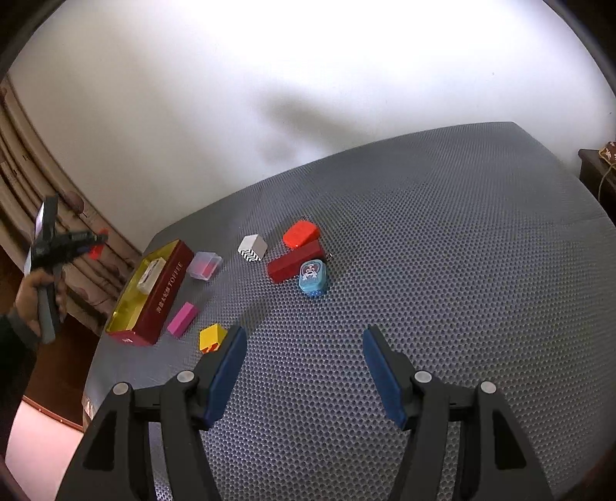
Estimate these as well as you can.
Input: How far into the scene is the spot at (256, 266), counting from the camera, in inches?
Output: 14.5
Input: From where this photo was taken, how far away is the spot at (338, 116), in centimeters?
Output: 41.5
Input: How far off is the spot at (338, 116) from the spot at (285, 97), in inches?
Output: 4.6
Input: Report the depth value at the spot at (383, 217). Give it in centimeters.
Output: 30.9
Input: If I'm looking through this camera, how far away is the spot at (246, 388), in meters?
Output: 0.238
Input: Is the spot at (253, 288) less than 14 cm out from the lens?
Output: no
